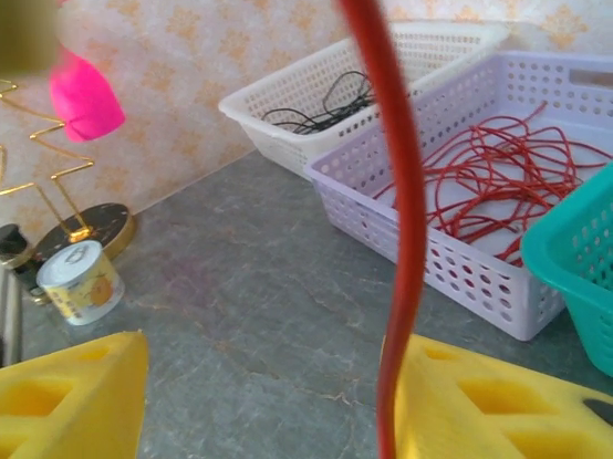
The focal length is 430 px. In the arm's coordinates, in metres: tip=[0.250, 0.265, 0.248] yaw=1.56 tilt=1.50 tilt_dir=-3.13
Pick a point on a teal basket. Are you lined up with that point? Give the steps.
Teal basket: pixel (567, 248)
Where the gripper would land if lowered vertically: below the picture
Offset right in the picture ≈ 0.156 m
Offset up in the picture ≈ 0.151 m
Picture right, in the arm's axes = (cos(yaw), sin(yaw)) = (cos(1.56), sin(1.56)) = (0.011, 1.000)
Picture up, in the arm's axes = (-sin(yaw), cos(yaw)) = (-1.000, 0.011)
Move = offset right × picture right + offset up × picture up = 0.156 × (0.011, 1.000) + 0.151 × (-1.000, 0.011) = (-0.149, 0.158) m
Target = tip + move = (0.250, 0.265) + (-0.149, 0.158) = (0.101, 0.423) m
Length of the move = √((-0.149)² + 0.158²) = 0.217 m
Lined up (within 0.02 m)? 0.217 ≥ 0.02, so no
